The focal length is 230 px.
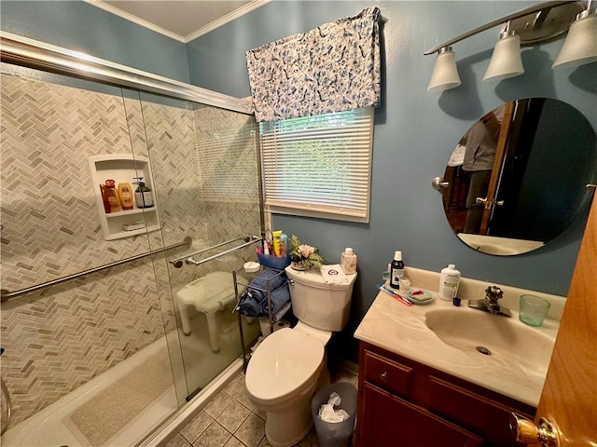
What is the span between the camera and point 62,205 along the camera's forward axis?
143cm

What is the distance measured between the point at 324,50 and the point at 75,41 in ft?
4.98

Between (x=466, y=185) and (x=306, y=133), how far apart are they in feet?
3.08

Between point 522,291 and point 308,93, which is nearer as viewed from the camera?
point 522,291

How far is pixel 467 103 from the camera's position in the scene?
1059mm

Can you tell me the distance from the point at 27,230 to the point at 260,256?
1332 mm

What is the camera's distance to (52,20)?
132cm

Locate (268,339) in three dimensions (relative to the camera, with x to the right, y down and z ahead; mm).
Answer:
(-180, 689, 1374)

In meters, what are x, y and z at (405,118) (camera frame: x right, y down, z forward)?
(0.56, -0.55, 1.21)

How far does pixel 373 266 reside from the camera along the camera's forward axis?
4.75ft

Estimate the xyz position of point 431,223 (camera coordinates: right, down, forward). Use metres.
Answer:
(0.71, 0.00, 1.23)

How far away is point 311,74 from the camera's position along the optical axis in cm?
134

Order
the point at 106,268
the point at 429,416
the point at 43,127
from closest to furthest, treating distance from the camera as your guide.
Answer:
the point at 429,416 < the point at 43,127 < the point at 106,268

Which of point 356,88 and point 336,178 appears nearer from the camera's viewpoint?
point 356,88

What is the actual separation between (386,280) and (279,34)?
164 centimetres

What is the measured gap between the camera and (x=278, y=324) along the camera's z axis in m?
1.67

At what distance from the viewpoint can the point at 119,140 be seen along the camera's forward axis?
1.65m

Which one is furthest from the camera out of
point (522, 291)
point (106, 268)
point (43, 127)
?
point (106, 268)

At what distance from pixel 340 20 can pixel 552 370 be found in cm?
157

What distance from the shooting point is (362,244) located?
146 centimetres

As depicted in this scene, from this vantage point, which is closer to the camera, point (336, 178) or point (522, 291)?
point (522, 291)

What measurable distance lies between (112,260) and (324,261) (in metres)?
1.52

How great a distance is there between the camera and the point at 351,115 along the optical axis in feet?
4.37
